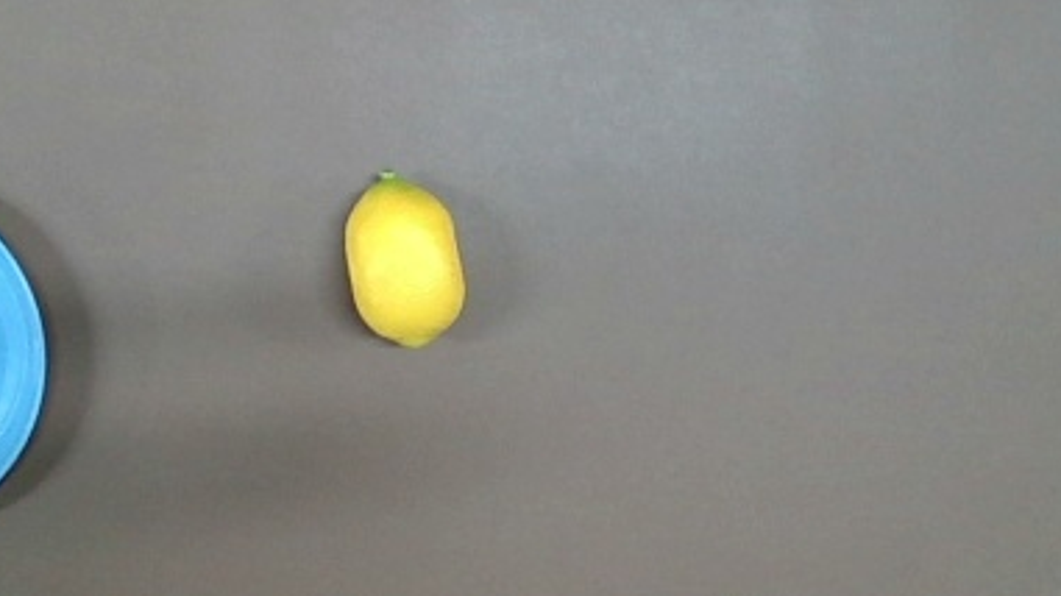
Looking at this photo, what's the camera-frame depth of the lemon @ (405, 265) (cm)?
~54.3 cm.
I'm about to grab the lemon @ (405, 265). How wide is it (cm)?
~5.7 cm.
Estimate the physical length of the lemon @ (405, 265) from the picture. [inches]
~3.6 in.
